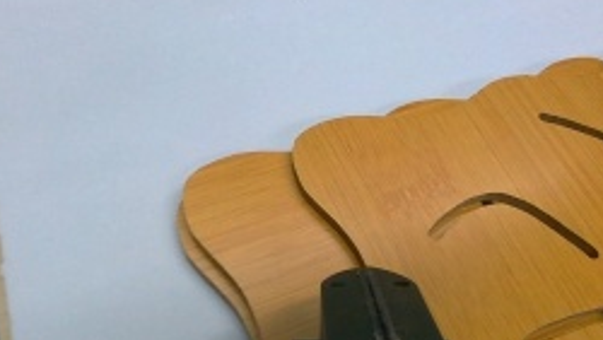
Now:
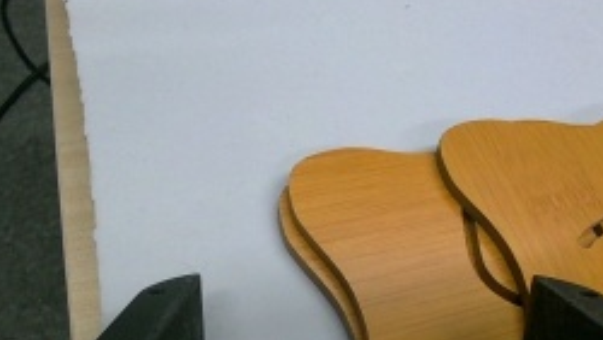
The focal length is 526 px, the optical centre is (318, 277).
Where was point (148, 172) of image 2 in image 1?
[51, 200]
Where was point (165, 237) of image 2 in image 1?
[71, 263]
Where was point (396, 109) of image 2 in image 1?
[295, 104]
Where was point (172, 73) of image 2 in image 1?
[71, 95]
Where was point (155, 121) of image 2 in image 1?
[56, 147]
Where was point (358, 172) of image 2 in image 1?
[251, 176]
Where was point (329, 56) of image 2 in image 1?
[227, 57]
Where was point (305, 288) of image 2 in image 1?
[207, 296]
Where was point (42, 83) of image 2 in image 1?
hidden
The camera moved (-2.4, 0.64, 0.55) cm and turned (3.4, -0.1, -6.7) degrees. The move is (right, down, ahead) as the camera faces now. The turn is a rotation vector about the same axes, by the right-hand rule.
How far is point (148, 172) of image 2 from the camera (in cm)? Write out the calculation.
Same point in image 1: (51, 200)
Lens distortion: small
Corrected for the turn = (51, 200) rotated by (-3.4, 0.1, 6.7) degrees = (63, 201)
Parallax in x = 63 − 148 = -85 px
Pixels from centre = 63 − 318 = -255 px
Depth = (focal length × move right − pixels from centre × move ahead) / parallax = (526 × (-2.4) − (-255) × 0.55) / (-85) = (-1262.4 − (-140.25)) / (-85) = -1122.15 / (-85) = 13.2 cm
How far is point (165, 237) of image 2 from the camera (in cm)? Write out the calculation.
Same point in image 1: (71, 263)
Lens distortion: small
Corrected for the turn = (71, 263) rotated by (-3.4, 0.1, 6.7) degrees = (74, 266)
Parallax in x = 74 − 165 = -91 px
Pixels from centre = 74 − 318 = -244 px
Depth = (focal length × move right − pixels from centre × move ahead) / parallax = (526 × (-2.4) − (-244) × 0.55) / (-91) = (-1262.4 − (-134.2)) / (-91) = -1128.2 / (-91) = 12.4 cm
